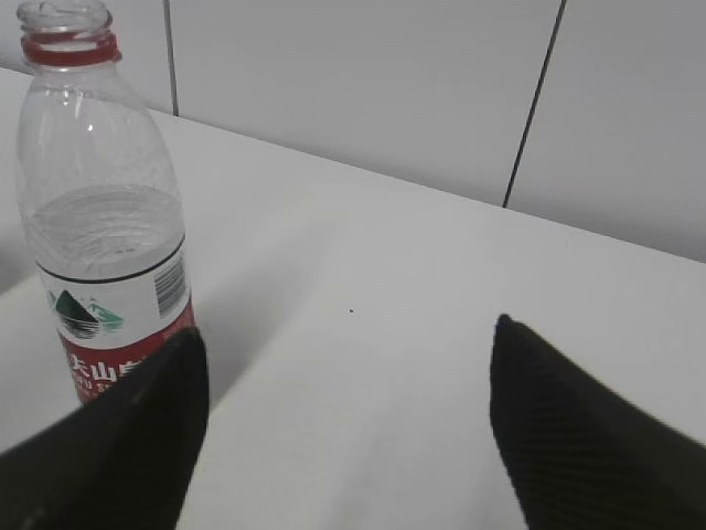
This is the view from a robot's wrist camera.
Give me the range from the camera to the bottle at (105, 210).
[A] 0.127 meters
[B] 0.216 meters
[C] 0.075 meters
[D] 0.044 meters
[B] 0.216 meters
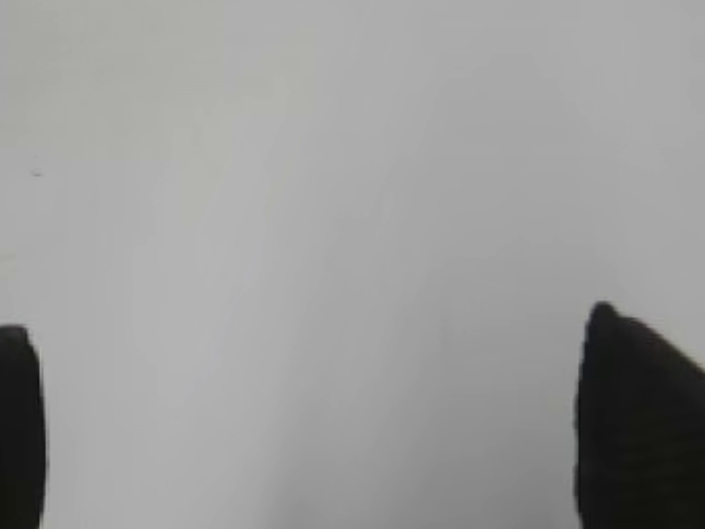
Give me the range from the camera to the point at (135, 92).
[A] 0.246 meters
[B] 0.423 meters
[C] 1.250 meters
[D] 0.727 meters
[B] 0.423 meters
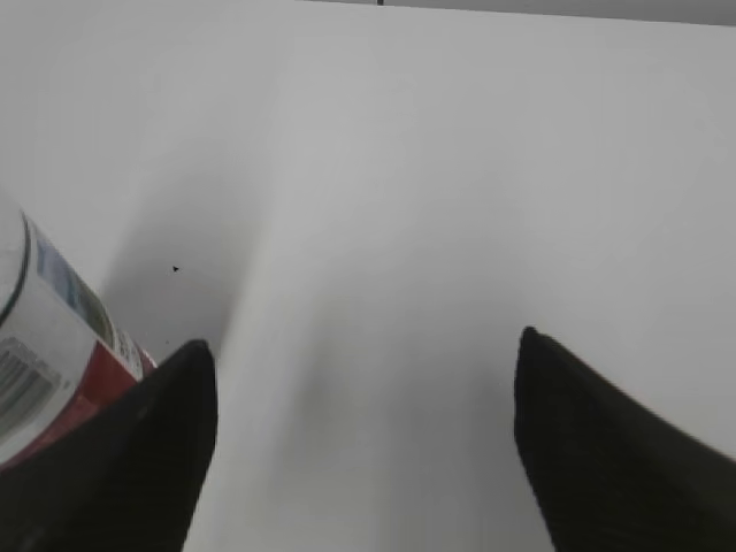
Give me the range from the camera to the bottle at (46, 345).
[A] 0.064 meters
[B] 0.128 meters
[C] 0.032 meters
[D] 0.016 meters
[B] 0.128 meters
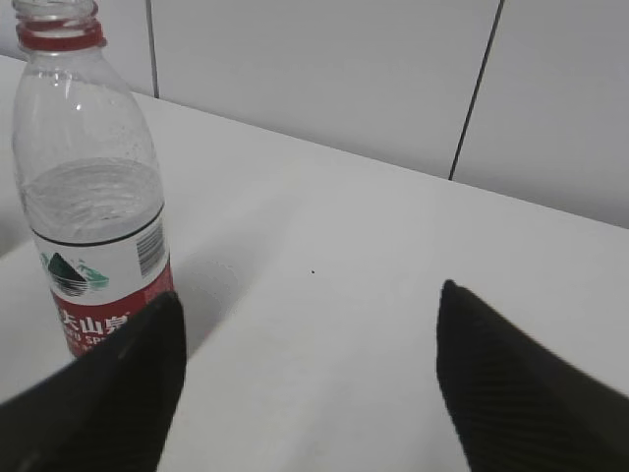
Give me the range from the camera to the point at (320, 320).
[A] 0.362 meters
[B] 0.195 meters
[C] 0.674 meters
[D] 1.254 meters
[A] 0.362 meters
